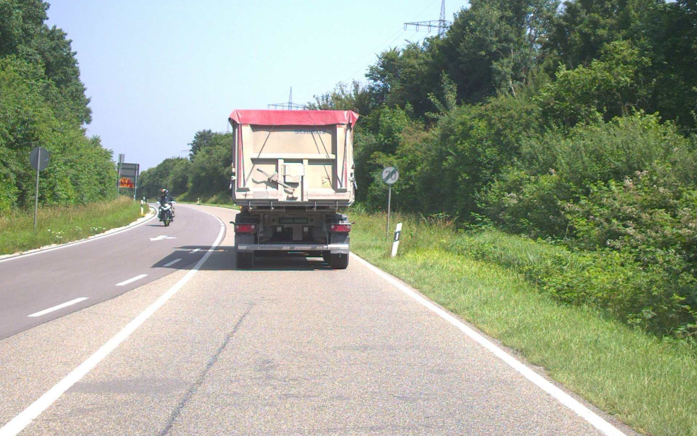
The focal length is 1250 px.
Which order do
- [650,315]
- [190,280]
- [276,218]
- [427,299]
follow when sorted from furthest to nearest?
[276,218], [190,280], [427,299], [650,315]

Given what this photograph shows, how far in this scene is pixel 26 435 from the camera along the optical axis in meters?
8.14

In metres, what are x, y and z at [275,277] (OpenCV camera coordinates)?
(-1.45, 1.17, 25.09)

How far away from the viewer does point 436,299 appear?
774 inches

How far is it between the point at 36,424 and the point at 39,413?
47 centimetres

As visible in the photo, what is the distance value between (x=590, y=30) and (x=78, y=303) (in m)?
44.7

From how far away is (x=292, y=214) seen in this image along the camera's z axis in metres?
26.1

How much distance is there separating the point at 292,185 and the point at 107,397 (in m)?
15.8

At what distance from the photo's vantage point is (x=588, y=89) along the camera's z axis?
45644 millimetres

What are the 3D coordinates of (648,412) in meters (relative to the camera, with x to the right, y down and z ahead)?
(2.15, 1.39, 9.02)

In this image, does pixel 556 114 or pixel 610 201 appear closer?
pixel 610 201

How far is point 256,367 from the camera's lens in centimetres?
1156

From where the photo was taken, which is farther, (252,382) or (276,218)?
(276,218)

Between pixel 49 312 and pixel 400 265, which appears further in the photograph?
pixel 400 265

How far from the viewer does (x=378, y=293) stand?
20619mm

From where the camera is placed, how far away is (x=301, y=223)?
2624 centimetres

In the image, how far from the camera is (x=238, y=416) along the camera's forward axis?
892cm

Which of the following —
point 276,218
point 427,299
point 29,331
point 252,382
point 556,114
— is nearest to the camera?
point 252,382

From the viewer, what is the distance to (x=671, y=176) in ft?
93.0

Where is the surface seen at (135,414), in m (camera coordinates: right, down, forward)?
(-1.53, 1.40, 9.00)

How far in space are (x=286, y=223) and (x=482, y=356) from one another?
14.6 meters

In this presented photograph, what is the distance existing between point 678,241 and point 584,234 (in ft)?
25.8

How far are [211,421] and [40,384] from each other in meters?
2.35
